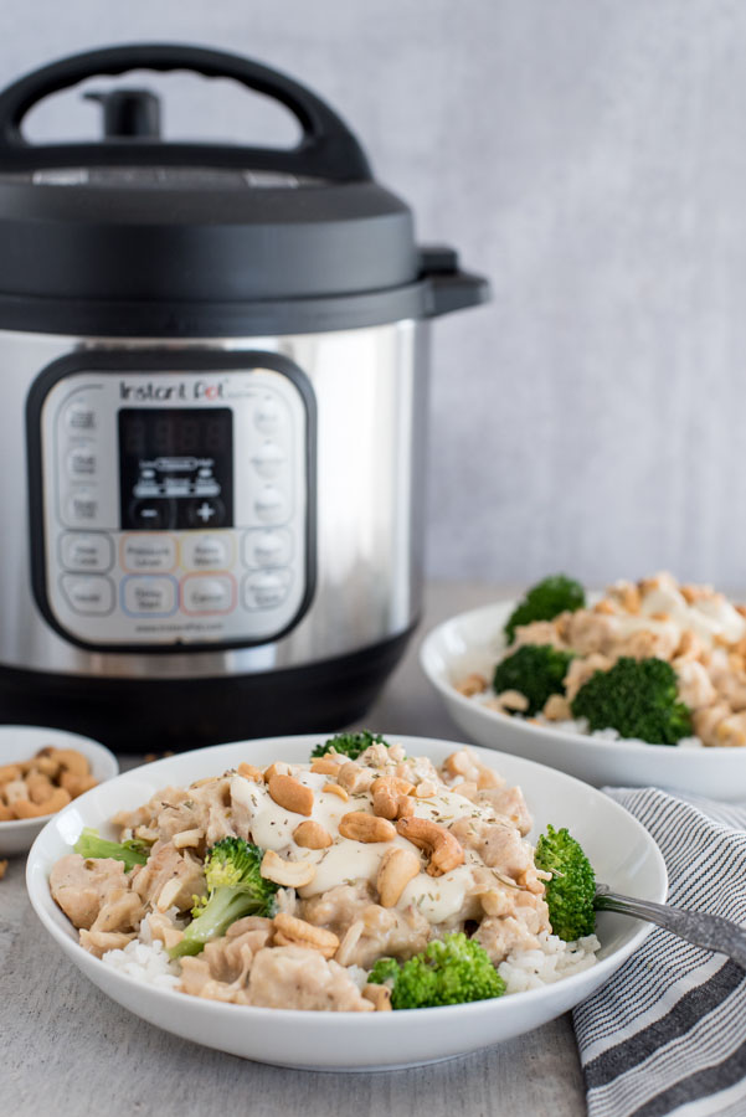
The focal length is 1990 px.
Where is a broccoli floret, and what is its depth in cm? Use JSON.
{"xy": [441, 974], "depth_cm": 68.2}
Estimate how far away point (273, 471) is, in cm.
92.6
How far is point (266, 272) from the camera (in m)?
0.895
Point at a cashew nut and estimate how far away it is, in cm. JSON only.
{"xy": [433, 843], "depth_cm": 72.7}
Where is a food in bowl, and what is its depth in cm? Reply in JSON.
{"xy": [337, 886], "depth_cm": 71.4}
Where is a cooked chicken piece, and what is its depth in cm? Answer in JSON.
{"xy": [303, 982], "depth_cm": 67.2}
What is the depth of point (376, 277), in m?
0.936
